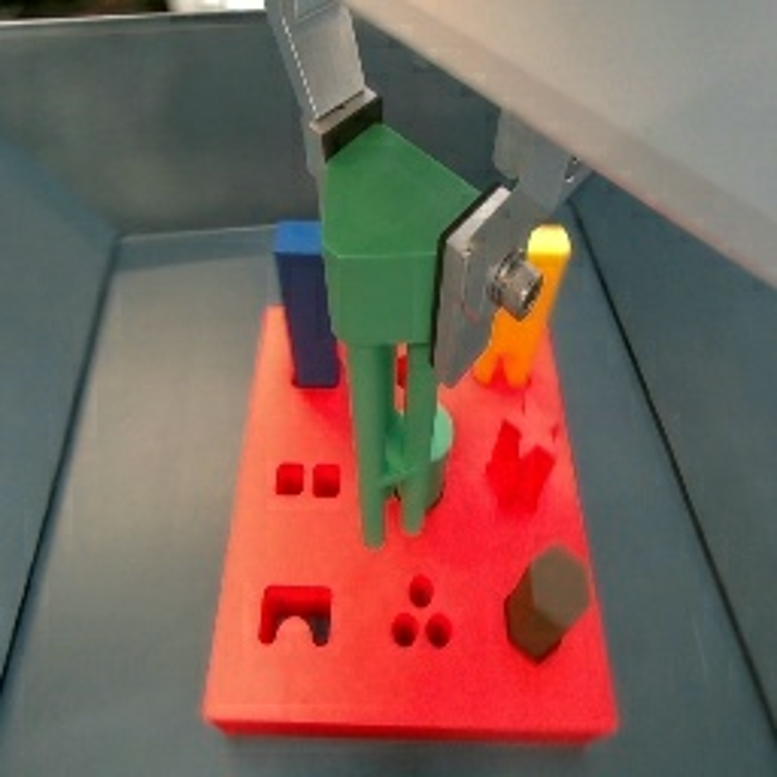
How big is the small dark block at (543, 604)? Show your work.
True size ≈ 5.2 cm
Endpoints: (514, 640), (578, 563)
Size in the image = √((578 - 514)² + (640 - 563)²) = 100 px
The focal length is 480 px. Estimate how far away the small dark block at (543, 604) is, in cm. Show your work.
Distance = focal length · true size / size in the image = 480 · 5.2 / 100 = 25.0 cm
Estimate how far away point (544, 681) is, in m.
0.267
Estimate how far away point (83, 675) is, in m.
0.310
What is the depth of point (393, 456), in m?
0.205
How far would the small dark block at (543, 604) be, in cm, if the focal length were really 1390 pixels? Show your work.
Distance = focal length · true size / size in the image = 1390 · 5.2 / 100 = 72.3 cm
